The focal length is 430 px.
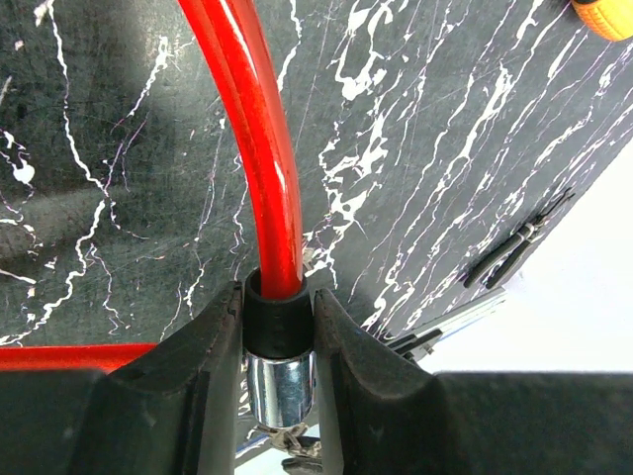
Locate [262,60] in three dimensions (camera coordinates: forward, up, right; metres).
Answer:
(0.089, 0.037, -0.011)

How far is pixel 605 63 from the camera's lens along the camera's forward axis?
1.140ft

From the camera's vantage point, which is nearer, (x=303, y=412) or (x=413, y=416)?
(x=413, y=416)

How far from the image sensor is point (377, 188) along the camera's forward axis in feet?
0.861

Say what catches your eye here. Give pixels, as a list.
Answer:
- red cable lock (264, 168)

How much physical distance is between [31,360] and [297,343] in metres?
0.093

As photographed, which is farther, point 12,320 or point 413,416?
point 12,320

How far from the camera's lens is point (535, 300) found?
2.370 ft

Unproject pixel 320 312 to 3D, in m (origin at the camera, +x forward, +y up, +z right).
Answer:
(0.114, -0.020, 0.001)

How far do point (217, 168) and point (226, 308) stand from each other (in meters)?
0.078

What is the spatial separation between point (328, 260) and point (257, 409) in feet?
0.489

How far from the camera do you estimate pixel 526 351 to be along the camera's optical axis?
756 mm

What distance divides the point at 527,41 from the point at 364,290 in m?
0.208

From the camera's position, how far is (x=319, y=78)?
176mm

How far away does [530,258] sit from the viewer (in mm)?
709

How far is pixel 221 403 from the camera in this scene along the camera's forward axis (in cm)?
8.2

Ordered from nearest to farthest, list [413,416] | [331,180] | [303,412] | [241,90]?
[413,416]
[241,90]
[303,412]
[331,180]

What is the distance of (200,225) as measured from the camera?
190 mm
